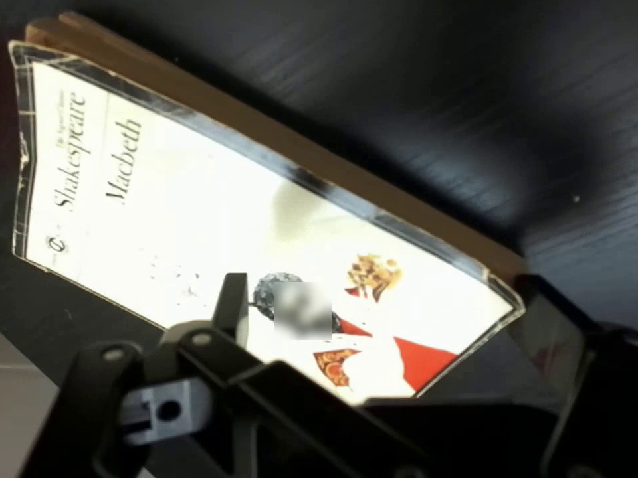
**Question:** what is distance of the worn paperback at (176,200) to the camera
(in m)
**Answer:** Depth: 0.17 m.

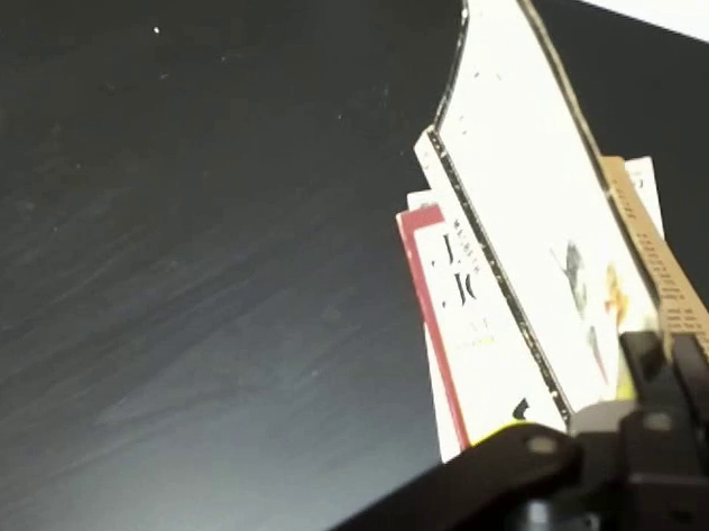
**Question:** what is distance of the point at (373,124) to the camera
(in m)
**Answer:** Depth: 0.47 m.

